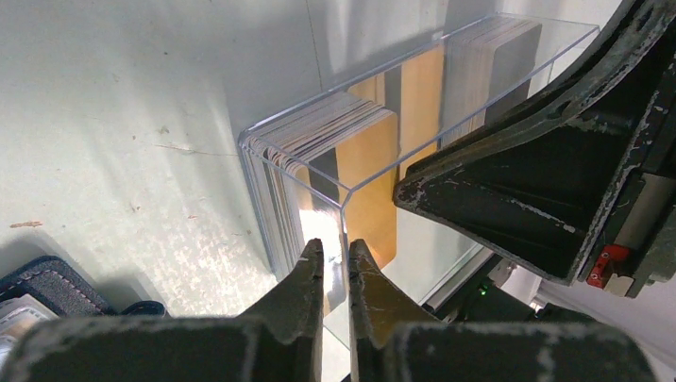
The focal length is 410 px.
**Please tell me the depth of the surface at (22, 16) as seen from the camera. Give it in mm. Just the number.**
102

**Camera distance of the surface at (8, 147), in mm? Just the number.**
111

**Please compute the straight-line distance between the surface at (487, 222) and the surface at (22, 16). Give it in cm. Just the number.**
16.7

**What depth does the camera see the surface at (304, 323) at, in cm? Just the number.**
7.4

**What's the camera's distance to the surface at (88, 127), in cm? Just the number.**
12.3

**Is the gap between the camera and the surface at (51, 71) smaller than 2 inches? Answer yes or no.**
no

